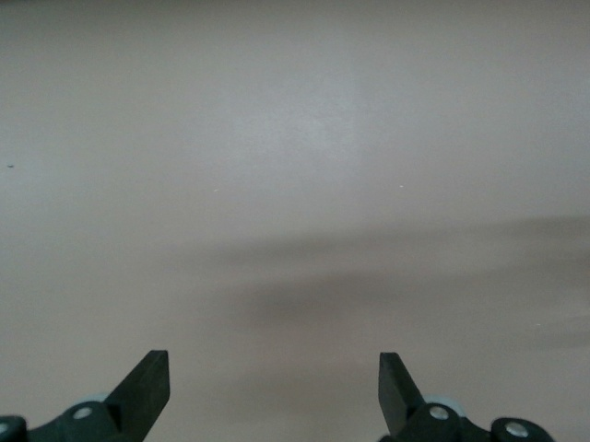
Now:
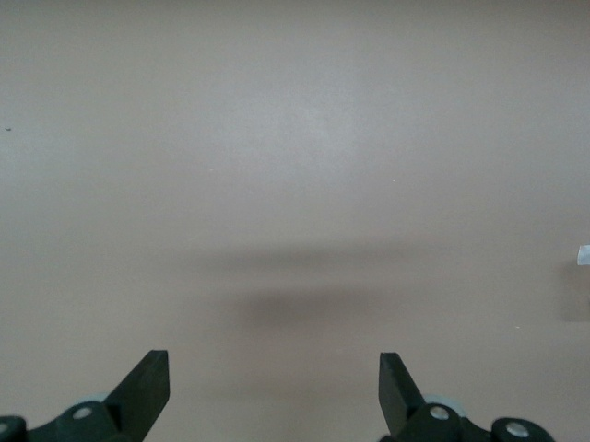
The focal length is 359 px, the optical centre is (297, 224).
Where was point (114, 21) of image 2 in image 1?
[107, 49]
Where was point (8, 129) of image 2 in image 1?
[11, 166]
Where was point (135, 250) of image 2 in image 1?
[146, 275]
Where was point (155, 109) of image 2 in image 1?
[154, 133]
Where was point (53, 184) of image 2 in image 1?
[59, 216]
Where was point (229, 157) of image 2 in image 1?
[232, 175]
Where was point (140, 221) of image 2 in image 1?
[149, 246]
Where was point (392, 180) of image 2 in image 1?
[399, 186]
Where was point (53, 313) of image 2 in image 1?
[70, 344]
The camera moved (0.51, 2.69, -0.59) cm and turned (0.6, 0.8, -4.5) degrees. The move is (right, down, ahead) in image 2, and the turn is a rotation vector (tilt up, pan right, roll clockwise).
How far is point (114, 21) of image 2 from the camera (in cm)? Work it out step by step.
Same point in image 1: (107, 49)
Lens distortion: small
Corrected for the turn = (107, 49) rotated by (-0.6, -0.8, 4.5) degrees = (116, 38)
Parallax in y = 38 - 21 = 17 px
Pixels from centre = 38 - 224 = -186 px
Depth = (focal length × move down - pixels from centre × move ahead) / parallax = (359 × 2.69 - (-186) × (-0.59)) / 17 = (965.71 - 109.74) / 17 = 855.97 / 17 = 50.4 cm
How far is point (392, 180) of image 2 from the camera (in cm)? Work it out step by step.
Same point in image 1: (399, 186)
Lens distortion: small
Corrected for the turn = (399, 186) rotated by (-0.6, -0.8, 4.5) degrees = (396, 198)
Parallax in y = 198 - 180 = 18 px
Pixels from centre = 198 - 224 = -26 px
Depth = (focal length × move down - pixels from centre × move ahead) / parallax = (359 × 2.69 - (-26) × (-0.59)) / 18 = (965.71 - 15.34) / 18 = 950.37 / 18 = 52.8 cm
